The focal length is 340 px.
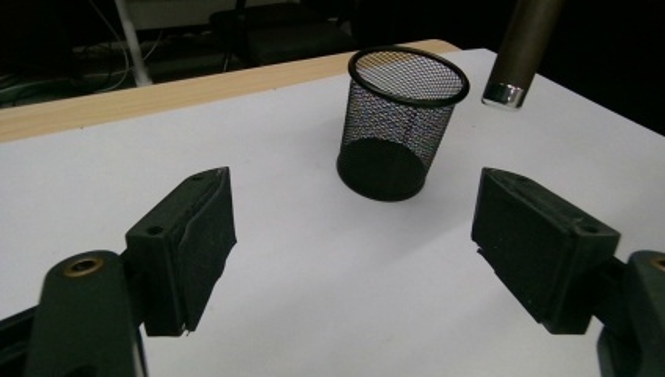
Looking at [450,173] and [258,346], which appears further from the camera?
[450,173]

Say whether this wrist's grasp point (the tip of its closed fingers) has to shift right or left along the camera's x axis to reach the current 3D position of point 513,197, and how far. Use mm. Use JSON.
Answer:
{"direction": "right", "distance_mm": 38}

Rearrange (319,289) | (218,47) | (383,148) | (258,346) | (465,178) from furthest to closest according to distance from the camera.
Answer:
(218,47), (465,178), (383,148), (319,289), (258,346)

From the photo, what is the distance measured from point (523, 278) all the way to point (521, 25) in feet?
0.39

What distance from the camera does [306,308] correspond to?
0.22 metres

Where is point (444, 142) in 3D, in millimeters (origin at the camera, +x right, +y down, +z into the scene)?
(120, -50, 366)

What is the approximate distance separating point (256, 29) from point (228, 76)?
72.0 centimetres

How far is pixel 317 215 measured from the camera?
27.3 cm

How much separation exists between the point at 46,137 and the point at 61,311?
0.34 m

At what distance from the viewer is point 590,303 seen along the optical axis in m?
0.07

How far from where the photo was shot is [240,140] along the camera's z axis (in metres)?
0.33

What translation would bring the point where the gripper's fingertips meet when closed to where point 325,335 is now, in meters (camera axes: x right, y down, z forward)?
(-0.014, 0.087, 0.094)

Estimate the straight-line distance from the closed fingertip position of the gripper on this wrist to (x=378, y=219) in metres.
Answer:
0.17

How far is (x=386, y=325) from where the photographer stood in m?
0.21

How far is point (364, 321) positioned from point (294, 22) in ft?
3.73

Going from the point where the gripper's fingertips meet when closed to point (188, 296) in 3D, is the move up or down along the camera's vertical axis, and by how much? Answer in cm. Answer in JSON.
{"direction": "down", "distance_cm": 2.2}

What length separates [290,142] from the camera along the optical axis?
1.106 feet

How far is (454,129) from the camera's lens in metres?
0.38

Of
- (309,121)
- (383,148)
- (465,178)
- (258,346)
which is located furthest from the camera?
(309,121)

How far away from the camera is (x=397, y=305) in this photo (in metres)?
0.23

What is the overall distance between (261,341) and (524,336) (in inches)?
6.59

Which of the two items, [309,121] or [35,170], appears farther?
[309,121]

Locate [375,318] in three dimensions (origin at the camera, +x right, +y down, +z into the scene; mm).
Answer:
(27, 83, 217)

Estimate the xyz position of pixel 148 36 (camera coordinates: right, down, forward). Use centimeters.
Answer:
(-94.3, -77.5, 172.7)

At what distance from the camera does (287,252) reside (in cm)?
24.6

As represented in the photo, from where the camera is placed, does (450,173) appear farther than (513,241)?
Yes
